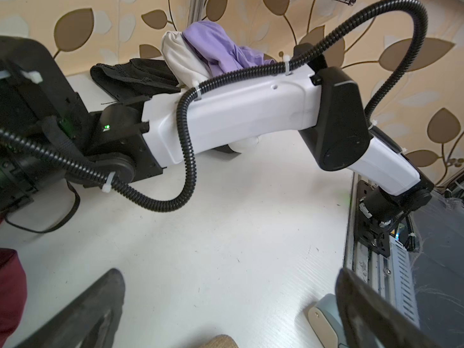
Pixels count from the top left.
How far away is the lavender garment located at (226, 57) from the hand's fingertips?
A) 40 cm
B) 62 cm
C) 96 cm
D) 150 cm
A

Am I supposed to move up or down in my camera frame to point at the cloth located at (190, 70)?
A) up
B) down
A

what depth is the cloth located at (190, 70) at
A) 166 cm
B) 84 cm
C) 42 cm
C

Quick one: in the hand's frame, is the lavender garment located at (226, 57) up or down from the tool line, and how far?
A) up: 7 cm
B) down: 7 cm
A

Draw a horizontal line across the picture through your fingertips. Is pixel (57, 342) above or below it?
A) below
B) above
A

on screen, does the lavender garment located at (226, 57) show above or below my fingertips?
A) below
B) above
B

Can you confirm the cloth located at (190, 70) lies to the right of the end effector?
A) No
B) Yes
A

